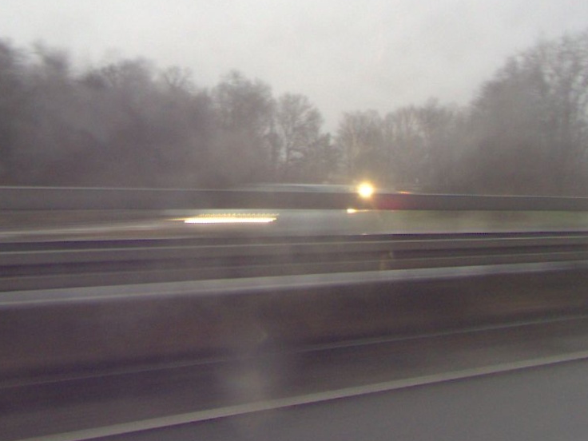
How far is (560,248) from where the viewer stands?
1125 centimetres

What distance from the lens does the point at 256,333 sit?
7014 millimetres

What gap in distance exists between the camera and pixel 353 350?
7.49 metres

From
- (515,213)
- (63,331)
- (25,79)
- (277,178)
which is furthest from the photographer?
(25,79)

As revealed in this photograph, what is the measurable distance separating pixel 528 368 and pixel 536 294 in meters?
3.26

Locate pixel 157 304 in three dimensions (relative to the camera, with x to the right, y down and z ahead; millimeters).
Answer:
(-1398, 830, 7965)

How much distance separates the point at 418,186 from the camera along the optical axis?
9.57 meters

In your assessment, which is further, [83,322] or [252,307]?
[252,307]

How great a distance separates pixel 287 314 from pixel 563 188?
17.9 feet

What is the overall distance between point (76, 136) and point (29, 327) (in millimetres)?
43844

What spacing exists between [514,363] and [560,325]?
2.40 metres

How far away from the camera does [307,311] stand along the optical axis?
8140 millimetres

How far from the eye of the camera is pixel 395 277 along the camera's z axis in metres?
10.3

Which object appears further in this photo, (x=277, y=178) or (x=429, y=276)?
(x=429, y=276)

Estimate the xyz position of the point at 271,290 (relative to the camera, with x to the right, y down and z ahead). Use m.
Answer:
(-0.29, 0.79, 9.32)

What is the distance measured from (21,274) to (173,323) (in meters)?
1.49

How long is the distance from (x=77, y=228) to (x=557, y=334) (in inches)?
202

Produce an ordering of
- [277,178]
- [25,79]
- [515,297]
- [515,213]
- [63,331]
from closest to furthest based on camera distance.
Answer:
[63,331] → [277,178] → [515,297] → [515,213] → [25,79]

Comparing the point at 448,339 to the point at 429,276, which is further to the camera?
the point at 429,276

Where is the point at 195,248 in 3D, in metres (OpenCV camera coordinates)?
(-0.92, 0.24, 7.27)

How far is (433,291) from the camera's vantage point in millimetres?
9537

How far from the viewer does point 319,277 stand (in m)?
10.1

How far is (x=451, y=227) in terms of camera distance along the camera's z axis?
11.0 meters
